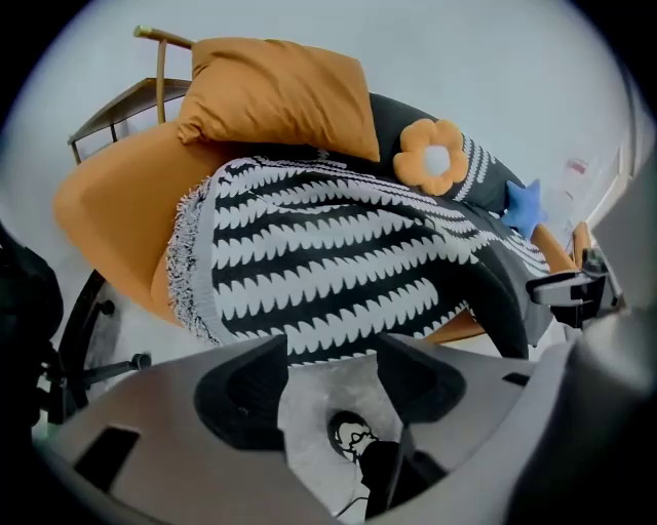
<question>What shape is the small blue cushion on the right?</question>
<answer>It is shaped like a star.</answer>
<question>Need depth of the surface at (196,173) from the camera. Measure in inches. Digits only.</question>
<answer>8.7</answer>
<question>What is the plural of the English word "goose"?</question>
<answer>The plural of "goose" is "geese".</answer>
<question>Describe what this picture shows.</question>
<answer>A wide-angle view past a gripper shows an orange sofa with cushions and a black and white patterned blanket on it, with a person's shoe visible on the floor below.</answer>
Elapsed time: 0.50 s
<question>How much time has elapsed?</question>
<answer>The elapsed time is 0.50 s.</answer>
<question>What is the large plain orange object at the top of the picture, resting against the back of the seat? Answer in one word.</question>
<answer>Pillow</answer>
